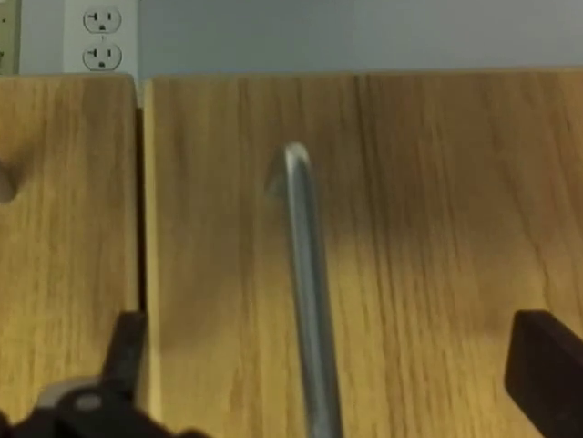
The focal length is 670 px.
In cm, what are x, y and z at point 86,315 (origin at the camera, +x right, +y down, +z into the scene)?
(-5.3, 2.5, 16.6)

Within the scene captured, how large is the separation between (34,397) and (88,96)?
0.085 meters

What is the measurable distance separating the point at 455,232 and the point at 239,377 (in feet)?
0.238

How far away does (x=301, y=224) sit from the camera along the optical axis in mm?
154

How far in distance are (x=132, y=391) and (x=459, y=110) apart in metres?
0.131

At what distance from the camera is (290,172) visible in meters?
0.160

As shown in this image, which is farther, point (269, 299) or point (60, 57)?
point (60, 57)

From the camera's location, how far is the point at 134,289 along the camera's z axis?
172 mm

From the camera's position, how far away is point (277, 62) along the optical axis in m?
0.624

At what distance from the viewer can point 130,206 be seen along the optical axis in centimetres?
17.9

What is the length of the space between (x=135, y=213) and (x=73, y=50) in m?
0.468

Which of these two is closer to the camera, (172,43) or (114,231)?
(114,231)

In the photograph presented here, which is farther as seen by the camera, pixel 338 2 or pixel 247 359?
pixel 338 2

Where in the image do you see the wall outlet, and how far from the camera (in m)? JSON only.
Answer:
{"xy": [102, 32], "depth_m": 0.605}

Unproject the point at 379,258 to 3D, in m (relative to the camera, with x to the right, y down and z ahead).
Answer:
(0.023, 0.011, 0.187)

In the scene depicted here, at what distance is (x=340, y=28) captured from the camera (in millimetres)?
646

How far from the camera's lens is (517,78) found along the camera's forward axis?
0.213m

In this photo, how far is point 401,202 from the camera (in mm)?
193
